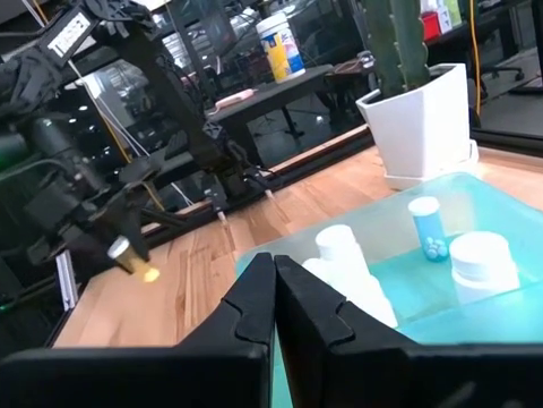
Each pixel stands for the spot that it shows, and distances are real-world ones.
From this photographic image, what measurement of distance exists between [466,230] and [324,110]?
3.294 meters

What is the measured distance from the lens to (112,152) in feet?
10.915

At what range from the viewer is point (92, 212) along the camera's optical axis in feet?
1.291

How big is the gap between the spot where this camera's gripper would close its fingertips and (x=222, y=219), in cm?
65.1

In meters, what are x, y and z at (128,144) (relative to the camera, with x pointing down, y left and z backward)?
(-0.557, 1.342, -3.318)

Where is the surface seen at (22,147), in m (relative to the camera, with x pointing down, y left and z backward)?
(-0.061, 0.271, -0.373)

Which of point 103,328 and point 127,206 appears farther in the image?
point 103,328

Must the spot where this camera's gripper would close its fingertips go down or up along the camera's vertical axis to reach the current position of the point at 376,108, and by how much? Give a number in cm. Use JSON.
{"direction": "up", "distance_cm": 14.5}

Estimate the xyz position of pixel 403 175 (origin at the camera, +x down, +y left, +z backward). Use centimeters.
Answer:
(-4.1, -18.5, -53.3)

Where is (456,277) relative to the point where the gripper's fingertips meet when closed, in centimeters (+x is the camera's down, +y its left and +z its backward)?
(3.5, -13.3, -16.8)

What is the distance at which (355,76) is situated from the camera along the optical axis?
2.676m

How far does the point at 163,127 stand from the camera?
3.329 metres

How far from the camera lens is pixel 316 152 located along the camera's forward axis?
0.848 metres

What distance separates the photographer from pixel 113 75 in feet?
10.365

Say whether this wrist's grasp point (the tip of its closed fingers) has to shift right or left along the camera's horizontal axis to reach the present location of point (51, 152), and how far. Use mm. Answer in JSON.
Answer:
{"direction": "left", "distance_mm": 249}

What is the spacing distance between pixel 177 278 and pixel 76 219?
0.773ft

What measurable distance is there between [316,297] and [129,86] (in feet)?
11.648

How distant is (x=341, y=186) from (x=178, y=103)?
1.083ft

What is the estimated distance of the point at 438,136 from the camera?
488 millimetres

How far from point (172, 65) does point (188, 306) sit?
41.2 cm

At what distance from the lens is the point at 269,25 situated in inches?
47.82

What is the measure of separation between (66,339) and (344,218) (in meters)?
0.462

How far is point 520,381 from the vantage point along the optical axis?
37mm

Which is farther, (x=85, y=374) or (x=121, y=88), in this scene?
(x=121, y=88)

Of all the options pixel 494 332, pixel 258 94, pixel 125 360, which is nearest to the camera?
pixel 125 360

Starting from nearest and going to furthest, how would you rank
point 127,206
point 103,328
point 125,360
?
point 125,360 < point 127,206 < point 103,328
